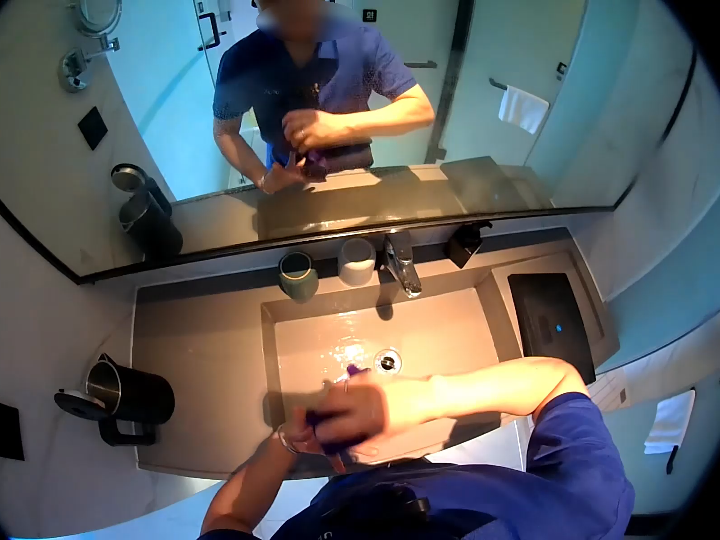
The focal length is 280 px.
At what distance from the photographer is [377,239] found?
0.579 metres

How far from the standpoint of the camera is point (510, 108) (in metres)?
1.237

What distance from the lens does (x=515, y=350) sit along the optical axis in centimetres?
61.5

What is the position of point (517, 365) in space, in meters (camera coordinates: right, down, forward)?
(0.199, 0.118, 0.290)

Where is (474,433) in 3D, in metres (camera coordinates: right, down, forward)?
(0.248, 0.338, 0.469)

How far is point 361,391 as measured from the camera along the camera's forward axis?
0.258 metres

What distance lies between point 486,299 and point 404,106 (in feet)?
1.851

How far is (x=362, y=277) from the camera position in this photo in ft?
2.011

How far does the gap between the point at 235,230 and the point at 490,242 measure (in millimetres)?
706

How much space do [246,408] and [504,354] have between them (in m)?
0.658

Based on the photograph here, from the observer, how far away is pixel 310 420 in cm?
26.1

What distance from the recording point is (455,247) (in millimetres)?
635

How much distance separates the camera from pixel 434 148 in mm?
1719

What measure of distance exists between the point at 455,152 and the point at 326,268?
1547 mm

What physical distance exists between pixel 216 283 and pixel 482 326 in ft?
2.369

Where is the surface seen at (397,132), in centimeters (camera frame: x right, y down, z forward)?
(9.1, -31.3, 57.5)

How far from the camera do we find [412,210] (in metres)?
0.916

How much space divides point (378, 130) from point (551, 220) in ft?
2.040
